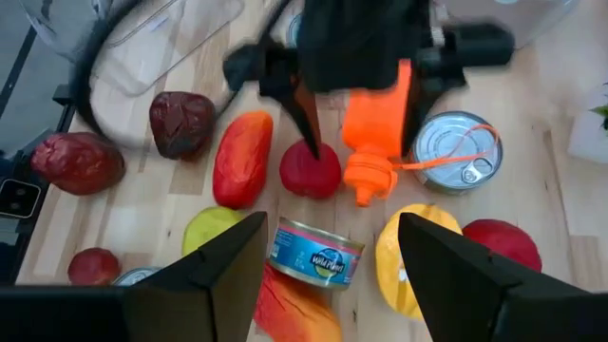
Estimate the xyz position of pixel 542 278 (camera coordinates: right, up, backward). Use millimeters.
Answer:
(48, -21, -61)

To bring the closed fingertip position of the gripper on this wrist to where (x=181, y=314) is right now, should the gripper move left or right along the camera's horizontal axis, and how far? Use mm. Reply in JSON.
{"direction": "left", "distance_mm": 30}

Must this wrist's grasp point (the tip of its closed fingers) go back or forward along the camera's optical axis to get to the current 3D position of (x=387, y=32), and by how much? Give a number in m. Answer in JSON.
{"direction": "forward", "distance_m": 0.025}

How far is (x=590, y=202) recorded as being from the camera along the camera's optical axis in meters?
0.308

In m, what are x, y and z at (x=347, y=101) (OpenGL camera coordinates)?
(0.053, 0.090, -0.388)

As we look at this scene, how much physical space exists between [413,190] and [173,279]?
1.033ft

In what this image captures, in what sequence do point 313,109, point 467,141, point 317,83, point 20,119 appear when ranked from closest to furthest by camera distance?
point 317,83 → point 313,109 → point 467,141 → point 20,119

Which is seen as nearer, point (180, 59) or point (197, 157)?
point (197, 157)

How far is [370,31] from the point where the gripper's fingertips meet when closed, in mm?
86

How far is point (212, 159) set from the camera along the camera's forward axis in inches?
15.48

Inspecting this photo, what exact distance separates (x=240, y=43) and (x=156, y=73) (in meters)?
0.132

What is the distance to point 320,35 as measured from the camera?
141 millimetres

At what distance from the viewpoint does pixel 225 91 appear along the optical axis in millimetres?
423

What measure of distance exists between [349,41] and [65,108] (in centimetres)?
50.3

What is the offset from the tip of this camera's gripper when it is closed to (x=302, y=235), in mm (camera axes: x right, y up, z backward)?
(-12, -35, -154)

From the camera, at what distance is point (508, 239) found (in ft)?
0.838

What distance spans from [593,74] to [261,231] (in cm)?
44.2

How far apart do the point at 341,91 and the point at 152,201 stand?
0.322m

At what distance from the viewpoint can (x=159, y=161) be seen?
15.97 inches

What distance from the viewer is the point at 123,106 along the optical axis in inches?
17.49

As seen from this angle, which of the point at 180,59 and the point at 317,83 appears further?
the point at 180,59

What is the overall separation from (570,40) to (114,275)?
0.600 m

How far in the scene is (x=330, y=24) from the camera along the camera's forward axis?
141 mm

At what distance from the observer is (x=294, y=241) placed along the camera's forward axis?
0.266 metres

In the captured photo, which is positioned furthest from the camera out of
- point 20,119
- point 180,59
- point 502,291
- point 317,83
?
point 20,119

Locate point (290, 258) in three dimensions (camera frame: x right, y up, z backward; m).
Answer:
(-0.012, -0.074, -0.264)

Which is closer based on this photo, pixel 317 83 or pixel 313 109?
pixel 317 83
